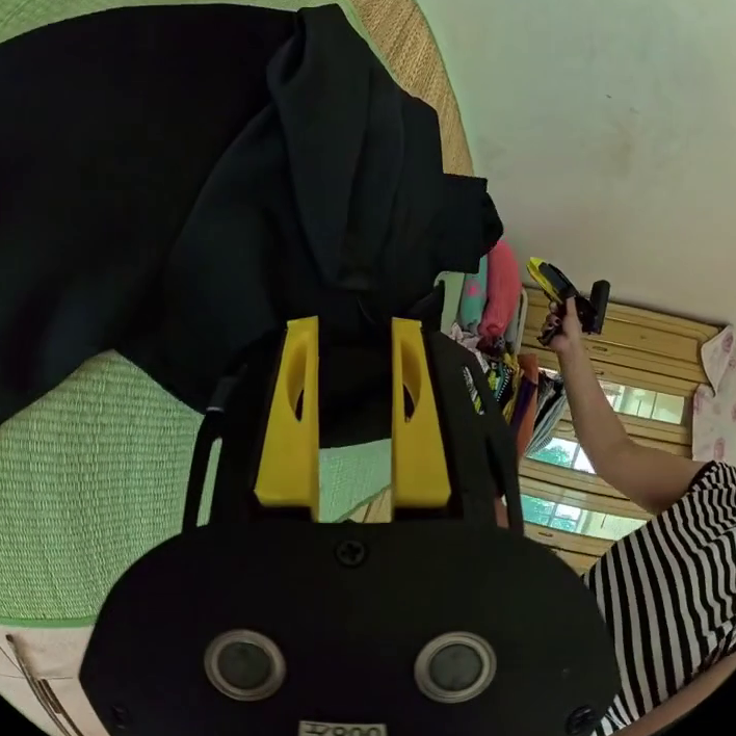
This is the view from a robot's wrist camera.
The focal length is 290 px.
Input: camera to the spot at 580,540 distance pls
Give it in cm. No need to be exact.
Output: 116 cm
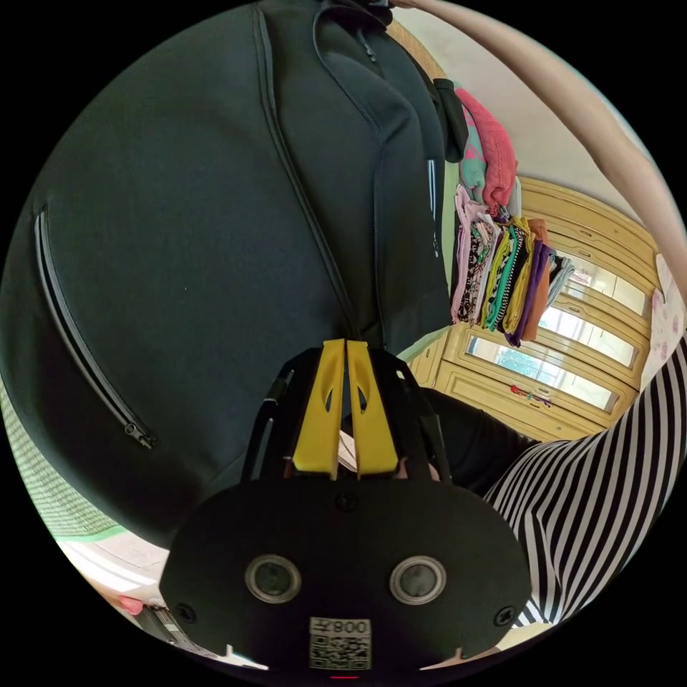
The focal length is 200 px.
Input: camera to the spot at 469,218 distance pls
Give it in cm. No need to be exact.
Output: 41 cm
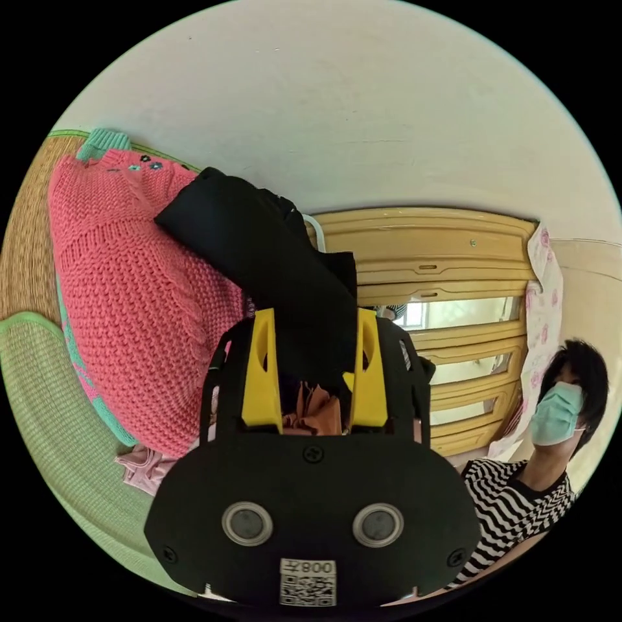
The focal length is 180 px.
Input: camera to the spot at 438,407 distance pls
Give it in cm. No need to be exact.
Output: 61 cm
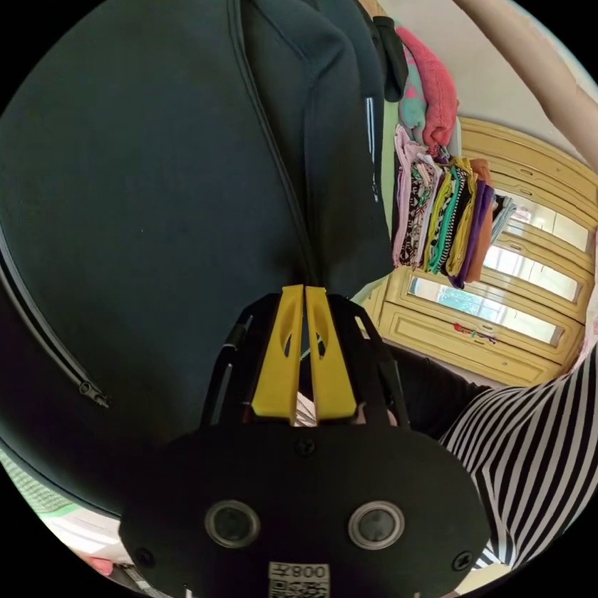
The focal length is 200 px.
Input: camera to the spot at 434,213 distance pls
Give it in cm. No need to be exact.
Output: 42 cm
